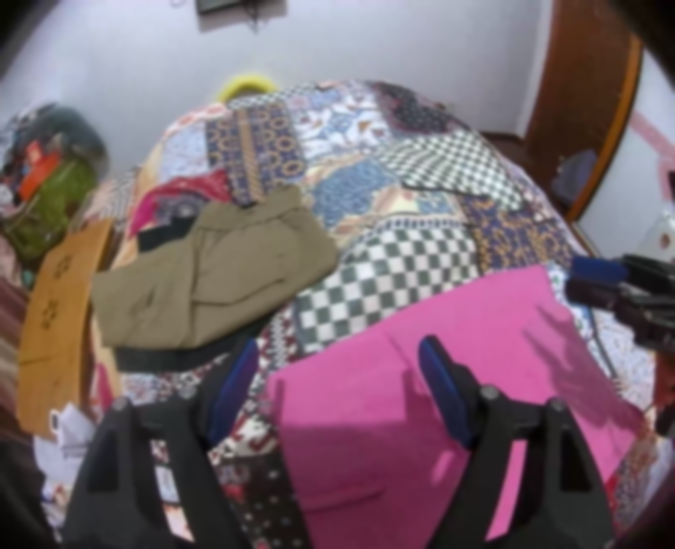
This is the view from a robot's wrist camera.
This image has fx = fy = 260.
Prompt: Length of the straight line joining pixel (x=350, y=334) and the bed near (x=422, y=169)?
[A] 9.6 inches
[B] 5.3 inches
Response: A

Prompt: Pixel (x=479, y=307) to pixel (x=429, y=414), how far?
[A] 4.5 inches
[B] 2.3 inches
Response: A

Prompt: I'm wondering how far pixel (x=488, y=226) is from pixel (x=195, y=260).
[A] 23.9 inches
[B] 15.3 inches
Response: B

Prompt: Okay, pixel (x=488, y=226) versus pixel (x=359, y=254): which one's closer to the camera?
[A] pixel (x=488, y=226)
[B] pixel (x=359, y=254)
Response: B

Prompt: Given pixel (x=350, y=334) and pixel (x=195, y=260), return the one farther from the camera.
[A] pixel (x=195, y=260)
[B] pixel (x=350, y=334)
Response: A

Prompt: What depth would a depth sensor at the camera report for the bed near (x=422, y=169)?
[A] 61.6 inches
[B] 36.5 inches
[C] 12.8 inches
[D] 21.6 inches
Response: C

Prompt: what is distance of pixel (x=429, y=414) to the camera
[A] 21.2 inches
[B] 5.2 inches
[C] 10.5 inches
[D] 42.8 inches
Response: B

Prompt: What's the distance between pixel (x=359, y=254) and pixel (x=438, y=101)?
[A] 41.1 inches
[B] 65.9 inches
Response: B

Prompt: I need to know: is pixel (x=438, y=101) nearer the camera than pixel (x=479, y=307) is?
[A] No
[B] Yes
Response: A

